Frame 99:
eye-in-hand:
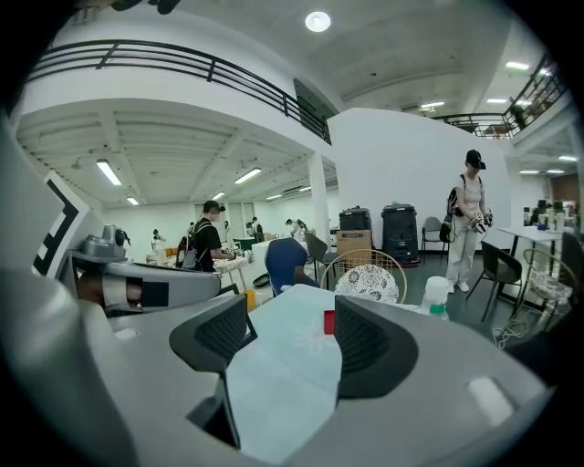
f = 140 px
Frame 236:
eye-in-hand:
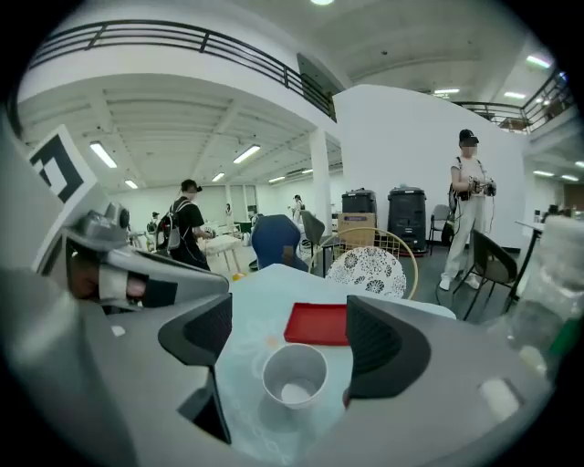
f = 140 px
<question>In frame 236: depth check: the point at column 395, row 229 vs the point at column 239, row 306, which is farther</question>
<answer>the point at column 395, row 229</answer>
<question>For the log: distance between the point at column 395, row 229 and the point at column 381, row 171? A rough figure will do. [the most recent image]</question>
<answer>4 feet</answer>
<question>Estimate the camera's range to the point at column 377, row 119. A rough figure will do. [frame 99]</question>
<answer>7 feet</answer>
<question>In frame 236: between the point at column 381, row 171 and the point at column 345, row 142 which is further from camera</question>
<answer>the point at column 345, row 142</answer>
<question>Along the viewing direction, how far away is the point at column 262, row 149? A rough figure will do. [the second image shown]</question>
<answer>12 feet</answer>
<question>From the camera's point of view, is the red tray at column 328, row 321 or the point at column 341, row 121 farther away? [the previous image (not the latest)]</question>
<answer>the point at column 341, row 121</answer>
